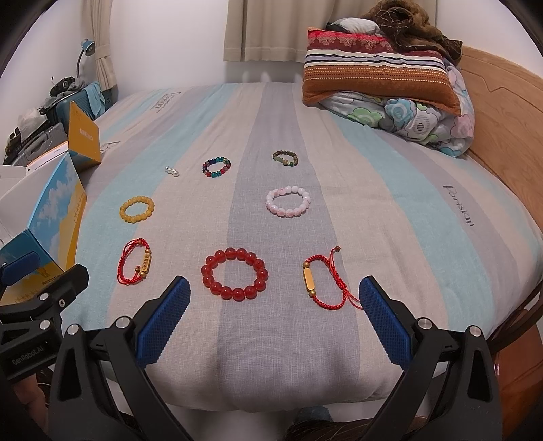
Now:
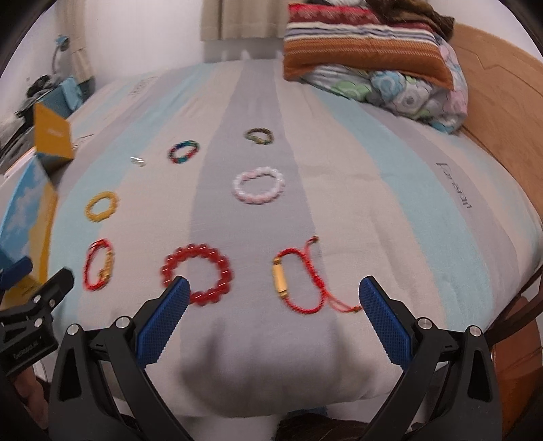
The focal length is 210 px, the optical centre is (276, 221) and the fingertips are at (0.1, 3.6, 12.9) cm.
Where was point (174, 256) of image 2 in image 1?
[214, 257]
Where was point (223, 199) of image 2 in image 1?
[257, 212]
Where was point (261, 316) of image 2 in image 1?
[292, 311]
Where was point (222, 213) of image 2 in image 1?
[256, 223]
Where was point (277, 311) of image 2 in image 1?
[306, 307]
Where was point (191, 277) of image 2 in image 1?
[229, 276]
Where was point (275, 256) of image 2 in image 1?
[304, 261]
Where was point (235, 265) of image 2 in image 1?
[270, 267]
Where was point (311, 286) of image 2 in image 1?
[335, 287]
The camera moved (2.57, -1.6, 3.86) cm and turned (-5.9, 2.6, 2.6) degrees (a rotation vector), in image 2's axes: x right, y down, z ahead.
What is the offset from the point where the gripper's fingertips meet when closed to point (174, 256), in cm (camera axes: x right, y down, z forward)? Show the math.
Match in image 1: (214, 257)
Lens distortion: too large to triangulate
Estimated depth ≈ 21.0 cm
Right of the camera ≈ -11.3 cm
Down from the camera ≈ 3.9 cm
From the fingertips = (right, down, depth) − fingertips = (-11.3, 3.9, 21.0) − (0.1, 3.6, 12.9) = (-11.4, 0.3, 8.1) cm
Between the fingers? no
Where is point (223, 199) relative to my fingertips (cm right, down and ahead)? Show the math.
Match in image 1: (257, 212)
Lens distortion: too large to triangulate
Estimated depth ≈ 27.4 cm
Right of the camera ≈ -7.1 cm
Down from the camera ≈ -2.9 cm
From the fingertips = (right, down, depth) − fingertips = (-7.1, -2.9, 27.4) − (0.1, 3.6, 12.9) = (-7.2, -6.5, 14.5) cm
Between the fingers? no
